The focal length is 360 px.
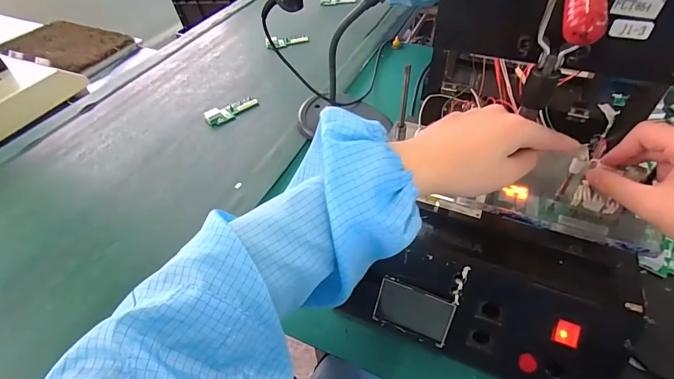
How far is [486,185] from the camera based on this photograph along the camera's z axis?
0.913ft

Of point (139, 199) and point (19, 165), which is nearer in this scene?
point (139, 199)

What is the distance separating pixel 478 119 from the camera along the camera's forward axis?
11.05 inches

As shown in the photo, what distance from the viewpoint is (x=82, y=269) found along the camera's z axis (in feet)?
1.482

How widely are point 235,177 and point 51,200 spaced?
261mm

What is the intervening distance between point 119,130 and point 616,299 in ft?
2.437

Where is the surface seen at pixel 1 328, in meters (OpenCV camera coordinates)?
(-0.382, 0.159, 0.413)

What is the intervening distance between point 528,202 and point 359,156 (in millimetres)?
216

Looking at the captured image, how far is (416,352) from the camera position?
0.363m

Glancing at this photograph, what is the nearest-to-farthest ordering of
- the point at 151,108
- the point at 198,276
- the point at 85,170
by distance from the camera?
1. the point at 198,276
2. the point at 85,170
3. the point at 151,108

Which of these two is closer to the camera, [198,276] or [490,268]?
[198,276]

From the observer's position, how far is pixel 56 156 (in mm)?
606

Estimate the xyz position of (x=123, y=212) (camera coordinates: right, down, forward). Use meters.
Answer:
(-0.294, 0.031, 0.500)

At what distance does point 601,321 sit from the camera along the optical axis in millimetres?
308

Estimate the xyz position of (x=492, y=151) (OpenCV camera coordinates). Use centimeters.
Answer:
(11.7, -2.9, 27.3)

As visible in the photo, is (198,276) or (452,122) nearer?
(198,276)

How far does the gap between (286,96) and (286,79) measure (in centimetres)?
6.2

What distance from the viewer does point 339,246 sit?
0.774 ft

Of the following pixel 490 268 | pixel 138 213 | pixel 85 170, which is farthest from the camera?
pixel 85 170

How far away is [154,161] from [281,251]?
44.7 cm

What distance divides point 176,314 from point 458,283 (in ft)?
0.824

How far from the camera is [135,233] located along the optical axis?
1.581 ft

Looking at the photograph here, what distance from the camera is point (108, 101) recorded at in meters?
0.730
